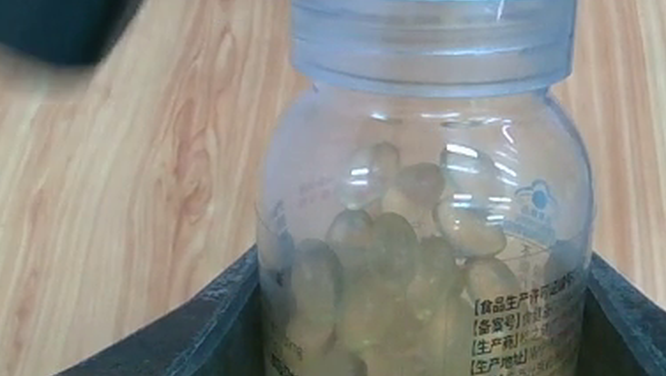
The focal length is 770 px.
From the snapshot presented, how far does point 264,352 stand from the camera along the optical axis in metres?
0.120

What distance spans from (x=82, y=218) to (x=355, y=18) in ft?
1.279

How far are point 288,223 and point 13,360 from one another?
36.2 centimetres

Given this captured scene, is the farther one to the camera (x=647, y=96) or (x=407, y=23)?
(x=647, y=96)

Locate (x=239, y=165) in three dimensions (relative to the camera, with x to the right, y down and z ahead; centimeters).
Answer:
(-5.2, -1.3, 45.0)

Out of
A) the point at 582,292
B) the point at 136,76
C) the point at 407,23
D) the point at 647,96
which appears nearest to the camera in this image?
the point at 407,23

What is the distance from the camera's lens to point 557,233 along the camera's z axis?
98 mm

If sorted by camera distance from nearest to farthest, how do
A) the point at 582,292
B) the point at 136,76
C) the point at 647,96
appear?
the point at 582,292 → the point at 647,96 → the point at 136,76

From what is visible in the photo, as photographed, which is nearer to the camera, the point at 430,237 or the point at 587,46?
the point at 430,237

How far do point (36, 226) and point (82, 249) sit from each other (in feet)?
0.109

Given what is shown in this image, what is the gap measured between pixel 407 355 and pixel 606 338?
28mm

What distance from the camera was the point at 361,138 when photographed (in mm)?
97

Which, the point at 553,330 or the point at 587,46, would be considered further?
the point at 587,46

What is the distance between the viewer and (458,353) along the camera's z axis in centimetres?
9.8

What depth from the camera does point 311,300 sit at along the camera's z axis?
0.105 m

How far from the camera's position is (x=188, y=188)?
448 mm

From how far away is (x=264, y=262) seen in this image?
0.385 feet

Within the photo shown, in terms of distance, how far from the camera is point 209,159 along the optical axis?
454mm

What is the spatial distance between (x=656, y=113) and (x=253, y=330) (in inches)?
14.33

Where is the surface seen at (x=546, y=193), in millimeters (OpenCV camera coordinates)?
(28, 1, 97)

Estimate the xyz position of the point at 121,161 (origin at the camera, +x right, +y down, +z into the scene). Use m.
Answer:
(-0.121, -0.016, 0.465)

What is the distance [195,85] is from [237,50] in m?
0.034

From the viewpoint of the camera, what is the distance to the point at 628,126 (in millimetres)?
416
